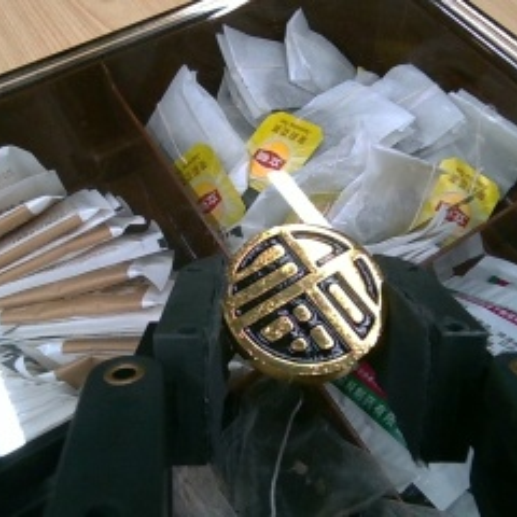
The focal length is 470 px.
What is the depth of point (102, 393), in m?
0.064
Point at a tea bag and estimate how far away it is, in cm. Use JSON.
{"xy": [319, 70], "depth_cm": 19.5}
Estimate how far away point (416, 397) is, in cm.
7.7
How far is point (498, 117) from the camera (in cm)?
17.7
